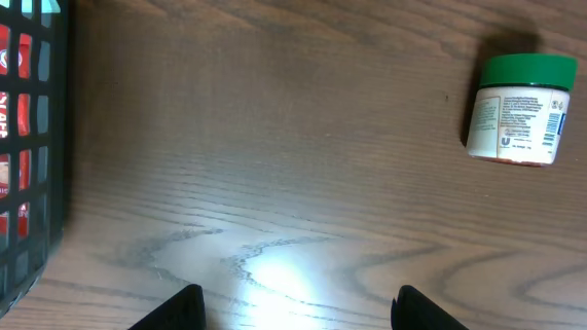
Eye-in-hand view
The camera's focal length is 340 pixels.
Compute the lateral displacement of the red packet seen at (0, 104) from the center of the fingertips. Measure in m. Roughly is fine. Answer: 0.17 meters left
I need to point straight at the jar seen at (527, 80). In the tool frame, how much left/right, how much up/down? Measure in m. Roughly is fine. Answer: 0.18 meters right, 0.03 meters up
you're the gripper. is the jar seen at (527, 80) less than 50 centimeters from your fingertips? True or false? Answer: true
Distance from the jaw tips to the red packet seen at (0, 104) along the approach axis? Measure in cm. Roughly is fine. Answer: 12 centimeters
